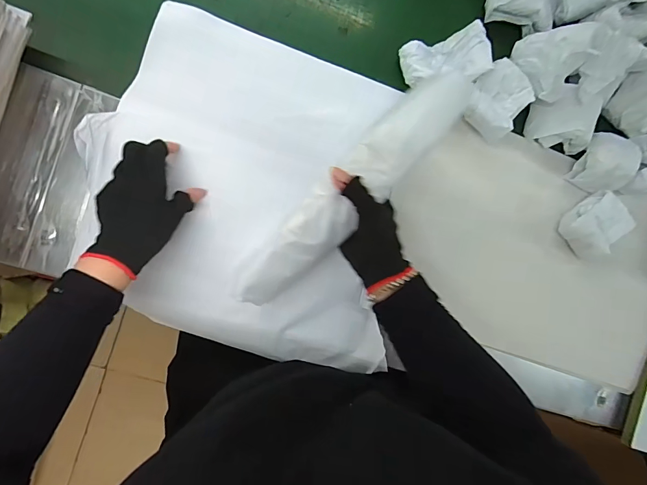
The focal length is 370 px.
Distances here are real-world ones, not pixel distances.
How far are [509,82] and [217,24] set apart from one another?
406mm

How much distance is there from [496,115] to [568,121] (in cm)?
11.2

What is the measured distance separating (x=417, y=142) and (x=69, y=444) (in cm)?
132.8

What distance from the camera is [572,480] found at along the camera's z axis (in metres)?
0.297

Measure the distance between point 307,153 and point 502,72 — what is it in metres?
0.288

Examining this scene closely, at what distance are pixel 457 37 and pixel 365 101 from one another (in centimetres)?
14.9

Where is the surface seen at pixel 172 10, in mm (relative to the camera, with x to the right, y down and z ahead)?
(-197, -303, 486)

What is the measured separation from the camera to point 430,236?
70.0 centimetres

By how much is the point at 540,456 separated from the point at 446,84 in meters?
0.361

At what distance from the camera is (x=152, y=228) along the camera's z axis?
0.408 meters

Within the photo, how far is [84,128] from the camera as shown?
0.437 m

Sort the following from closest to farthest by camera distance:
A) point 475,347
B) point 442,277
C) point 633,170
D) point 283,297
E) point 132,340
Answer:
point 475,347 < point 283,297 < point 633,170 < point 442,277 < point 132,340

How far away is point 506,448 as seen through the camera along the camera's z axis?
0.338 m

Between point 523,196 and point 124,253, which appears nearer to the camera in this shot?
point 124,253

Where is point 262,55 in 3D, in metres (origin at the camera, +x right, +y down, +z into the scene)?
(-0.085, -0.261, 0.521)

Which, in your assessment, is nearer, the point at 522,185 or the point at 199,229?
the point at 199,229

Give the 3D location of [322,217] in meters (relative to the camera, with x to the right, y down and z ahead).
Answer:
(-0.001, -0.028, 0.413)

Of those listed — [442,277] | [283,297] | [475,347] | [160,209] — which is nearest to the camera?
[475,347]

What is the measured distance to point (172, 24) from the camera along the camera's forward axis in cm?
48.6

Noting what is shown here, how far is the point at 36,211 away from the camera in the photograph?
0.447 meters

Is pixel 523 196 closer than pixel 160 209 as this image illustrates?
No

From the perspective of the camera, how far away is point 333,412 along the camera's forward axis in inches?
13.44

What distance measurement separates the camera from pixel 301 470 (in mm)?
252
